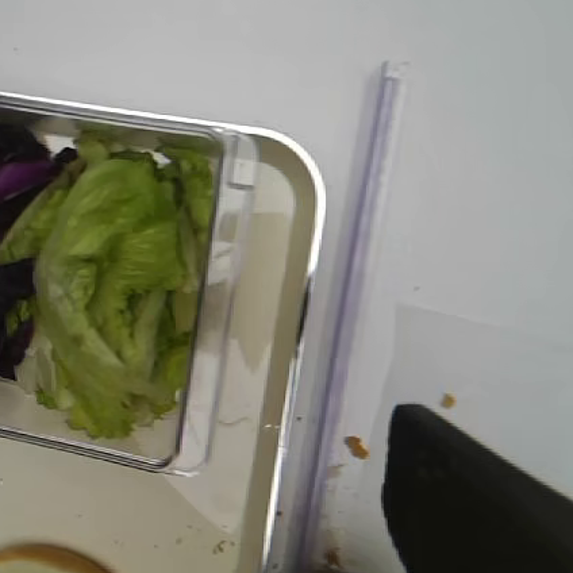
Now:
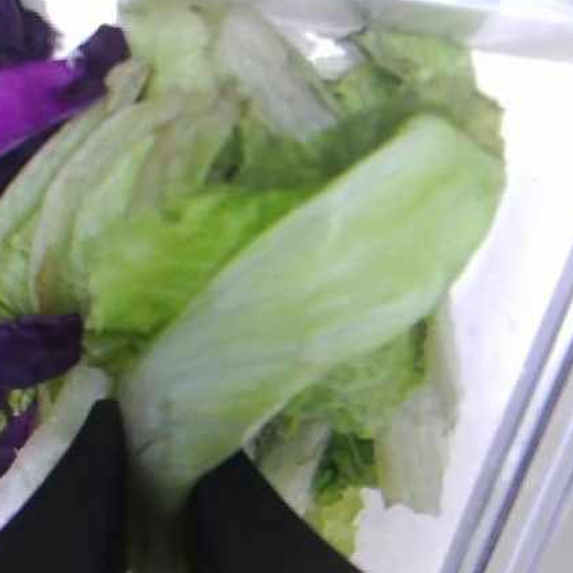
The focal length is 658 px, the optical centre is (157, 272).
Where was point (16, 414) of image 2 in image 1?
[22, 320]
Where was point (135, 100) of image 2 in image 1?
[76, 174]
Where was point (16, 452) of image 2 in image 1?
[18, 344]
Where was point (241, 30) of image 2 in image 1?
[117, 148]
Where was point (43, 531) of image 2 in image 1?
on the gripper
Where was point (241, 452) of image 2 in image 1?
on the gripper
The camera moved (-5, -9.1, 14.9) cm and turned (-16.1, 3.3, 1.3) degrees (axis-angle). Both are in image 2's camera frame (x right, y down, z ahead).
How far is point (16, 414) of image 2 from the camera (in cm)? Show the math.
In image 1: (22, 320)
Lens distortion: small
Corrected for the turn = (22, 320) rotated by (16.1, -3.3, -1.3) degrees = (-22, 136)
Parallax in y = 136 − 414 = -278 px
Pixels from centre = 136 − 272 = -136 px
Depth = (focal length × move down − pixels from centre × move ahead) / parallax = (658 × (-9.1) − (-136) × 14.9) / (-278) = (-5987.8 − (-2026.4)) / (-278) = -3961.4 / (-278) = 14.2 cm
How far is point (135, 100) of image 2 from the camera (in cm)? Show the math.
In image 1: (76, 174)
Lens distortion: small
Corrected for the turn = (76, 174) rotated by (16.1, -3.3, -1.3) degrees = (23, -28)
Parallax in y = -28 − 100 = -128 px
Pixels from centre = -28 − 272 = -300 px
Depth = (focal length × move down − pixels from centre × move ahead) / parallax = (658 × (-9.1) − (-300) × 14.9) / (-128) = (-5987.8 − (-4470)) / (-128) = -1517.8 / (-128) = 11.9 cm
